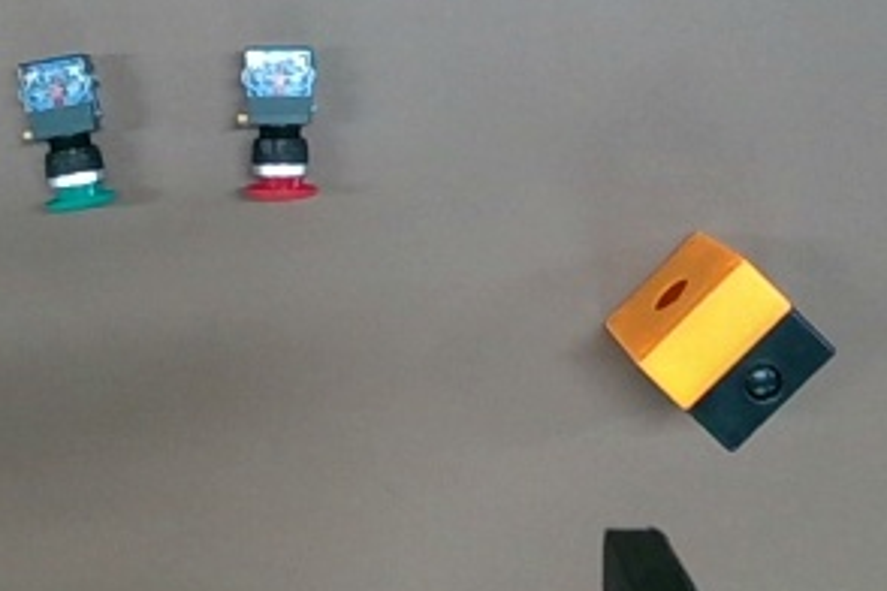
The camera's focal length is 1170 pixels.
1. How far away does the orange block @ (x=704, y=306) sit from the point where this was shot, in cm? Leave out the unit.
55.2
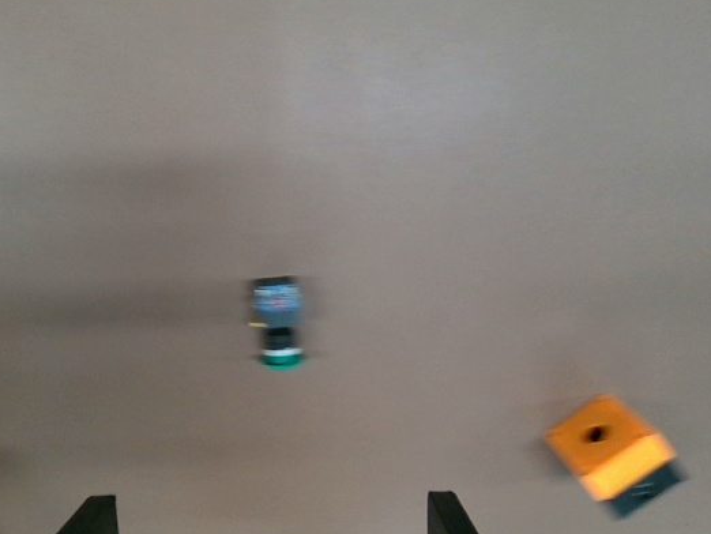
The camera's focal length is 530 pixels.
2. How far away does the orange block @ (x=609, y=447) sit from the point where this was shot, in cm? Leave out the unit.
47.4
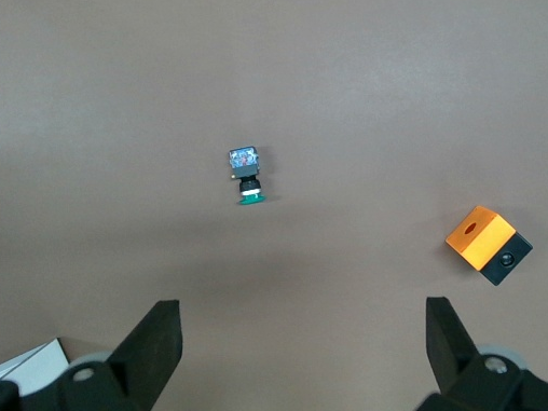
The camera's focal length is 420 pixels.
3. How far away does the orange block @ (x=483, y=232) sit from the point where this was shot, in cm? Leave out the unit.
53.7
